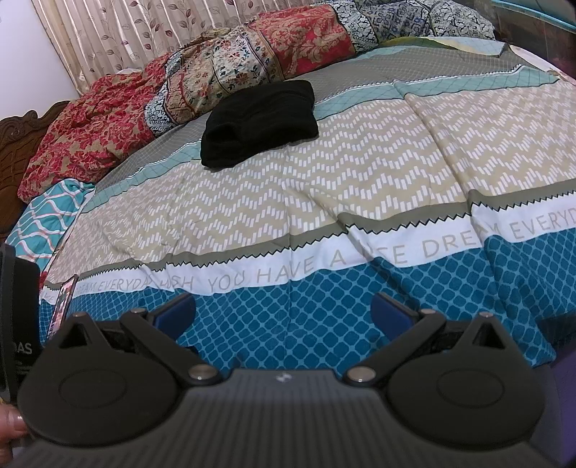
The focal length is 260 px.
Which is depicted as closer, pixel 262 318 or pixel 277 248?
pixel 262 318

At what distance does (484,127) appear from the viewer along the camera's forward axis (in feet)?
0.881

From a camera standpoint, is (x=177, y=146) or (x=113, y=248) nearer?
(x=113, y=248)

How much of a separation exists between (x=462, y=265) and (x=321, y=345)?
0.129 meters

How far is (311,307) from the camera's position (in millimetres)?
211

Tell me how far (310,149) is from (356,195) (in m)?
0.137

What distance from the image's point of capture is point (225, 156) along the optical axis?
436mm

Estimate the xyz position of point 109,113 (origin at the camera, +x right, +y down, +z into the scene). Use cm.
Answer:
(-69.0, -47.2, 83.6)

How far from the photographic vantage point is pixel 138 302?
0.287 meters

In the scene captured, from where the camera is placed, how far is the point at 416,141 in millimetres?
297

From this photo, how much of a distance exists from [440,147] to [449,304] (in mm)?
199

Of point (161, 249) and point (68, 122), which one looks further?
point (68, 122)

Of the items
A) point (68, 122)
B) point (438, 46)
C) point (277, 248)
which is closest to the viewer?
point (277, 248)

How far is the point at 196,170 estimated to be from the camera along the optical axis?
1.613 feet

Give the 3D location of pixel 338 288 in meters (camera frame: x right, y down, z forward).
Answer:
(0.047, 0.046, 0.215)

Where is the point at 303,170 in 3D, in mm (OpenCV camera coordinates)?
(29, -83, 360)

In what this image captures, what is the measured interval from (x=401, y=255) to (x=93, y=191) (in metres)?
0.932

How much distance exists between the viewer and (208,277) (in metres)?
0.293

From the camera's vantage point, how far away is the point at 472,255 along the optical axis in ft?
0.582

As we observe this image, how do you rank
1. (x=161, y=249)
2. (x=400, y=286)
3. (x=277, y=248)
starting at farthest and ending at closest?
(x=161, y=249) > (x=277, y=248) > (x=400, y=286)

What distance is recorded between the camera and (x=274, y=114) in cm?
41.8

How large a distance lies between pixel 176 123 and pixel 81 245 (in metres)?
0.435

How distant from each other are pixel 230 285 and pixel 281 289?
60 millimetres
